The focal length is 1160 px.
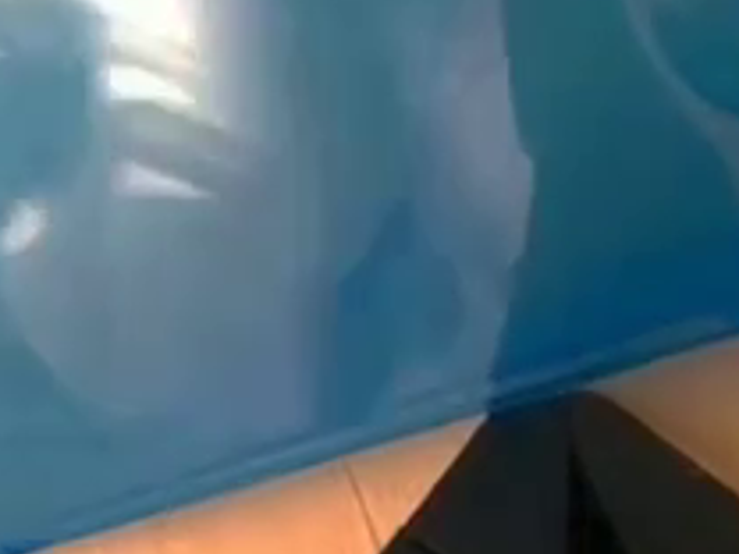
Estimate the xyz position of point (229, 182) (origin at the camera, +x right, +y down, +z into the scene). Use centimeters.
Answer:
(-1.5, -1.0, 12.8)

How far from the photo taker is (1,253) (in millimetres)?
144

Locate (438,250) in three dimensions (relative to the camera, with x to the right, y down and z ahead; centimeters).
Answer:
(0.7, -0.3, 11.7)

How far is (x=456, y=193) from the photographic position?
0.12 meters

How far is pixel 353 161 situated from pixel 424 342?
2.0 cm

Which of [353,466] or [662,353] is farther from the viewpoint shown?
[353,466]

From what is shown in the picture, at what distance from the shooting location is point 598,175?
10.8 centimetres

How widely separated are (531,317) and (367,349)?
0.063ft

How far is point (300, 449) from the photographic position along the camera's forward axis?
129 mm

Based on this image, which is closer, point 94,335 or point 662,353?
point 662,353

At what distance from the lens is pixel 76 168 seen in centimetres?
13.8

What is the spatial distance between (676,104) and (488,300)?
0.03 metres

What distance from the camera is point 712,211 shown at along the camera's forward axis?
4.07 inches

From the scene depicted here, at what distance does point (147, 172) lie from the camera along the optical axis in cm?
13.3

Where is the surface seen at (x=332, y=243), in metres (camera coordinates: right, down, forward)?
(-0.004, -0.004, 0.122)

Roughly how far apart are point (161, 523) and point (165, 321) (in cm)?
2.5

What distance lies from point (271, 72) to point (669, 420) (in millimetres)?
55

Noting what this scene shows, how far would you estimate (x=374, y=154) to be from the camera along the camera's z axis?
119mm

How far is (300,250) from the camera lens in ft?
0.41

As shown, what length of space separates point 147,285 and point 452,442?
0.134 ft
